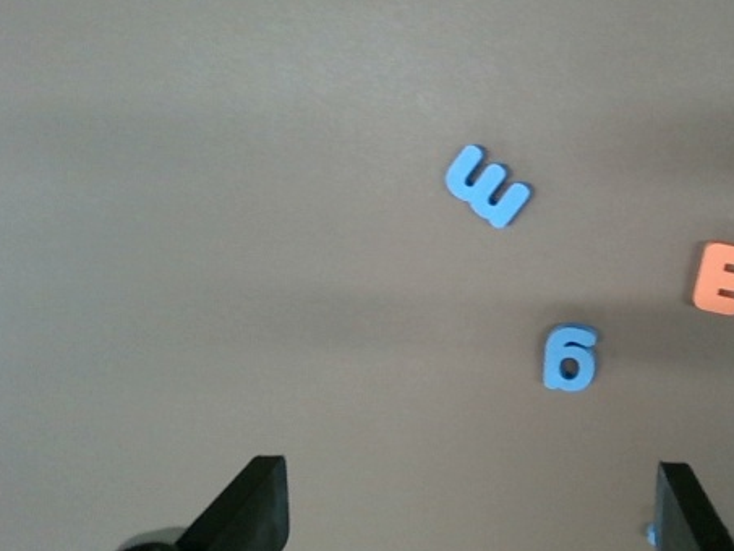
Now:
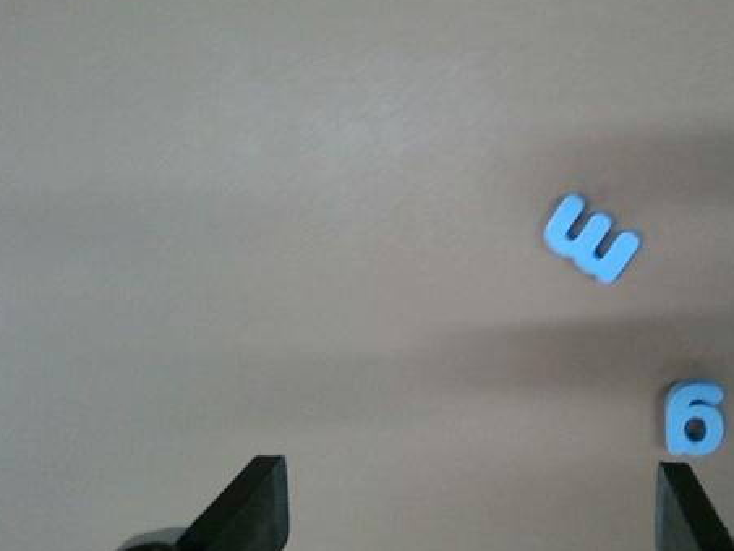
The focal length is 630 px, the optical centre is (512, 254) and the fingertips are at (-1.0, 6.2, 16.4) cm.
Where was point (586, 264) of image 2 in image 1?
[481, 209]
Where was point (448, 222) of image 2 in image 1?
[364, 161]
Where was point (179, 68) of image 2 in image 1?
out of view
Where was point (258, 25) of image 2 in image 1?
out of view
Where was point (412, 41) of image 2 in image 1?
out of view
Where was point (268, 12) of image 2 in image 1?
out of view
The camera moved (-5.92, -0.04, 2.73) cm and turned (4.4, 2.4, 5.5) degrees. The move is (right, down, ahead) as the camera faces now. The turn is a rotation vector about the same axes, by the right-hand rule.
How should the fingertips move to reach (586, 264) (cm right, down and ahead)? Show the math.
In image 1: (481, 209)
Lens distortion: small
Corrected for the turn = (481, 209) rotated by (-4.4, -2.4, -5.5) degrees = (453, 262)
Shift in x = 453 - 586 = -133 px
Pixels from centre = 453 - 512 = -59 px
Depth = (focal length * move right - pixels from centre * move ahead) / shift = (630 * (-5.92) - (-59) * 2.73) / (-133) = (-3729.6 - (-161.07)) / (-133) = -3568.53 / (-133) = 26.8 cm
Right of the camera = (x - centre x) * depth / focal length = (586 - 512) * 26.8 / 630 = 3.1 cm
Down from the camera = (y - centre y) * depth / focal length = (264 - 254) * 26.8 / 630 = 0.4 cm
Offset = (right, down, depth) - fingertips = (3.1, 0.4, 26.8) - (-1.0, 6.2, 16.4) = (4.1, -5.8, 10.4) cm
Between the fingers? no
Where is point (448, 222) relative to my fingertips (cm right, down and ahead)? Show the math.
In image 1: (364, 161)
Lens distortion: small
Corrected for the turn = (364, 161) rotated by (-4.4, -2.4, -5.5) degrees = (331, 225)
Shift in x = 331 - 448 = -117 px
Pixels from centre = 331 - 512 = -181 px
Depth = (focal length * move right - pixels from centre * move ahead) / shift = (630 * (-5.92) - (-181) * 2.73) / (-117) = (-3729.6 - (-494.13)) / (-117) = -3235.47 / (-117) = 27.7 cm
Right of the camera = (x - centre x) * depth / focal length = (448 - 512) * 27.7 / 630 = -2.8 cm
Down from the camera = (y - centre y) * depth / focal length = (222 - 254) * 27.7 / 630 = -1.4 cm
Offset = (right, down, depth) - fingertips = (-2.8, -1.4, 27.7) - (-1.0, 6.2, 16.4) = (-1.8, -7.6, 11.3) cm
Between the fingers? no
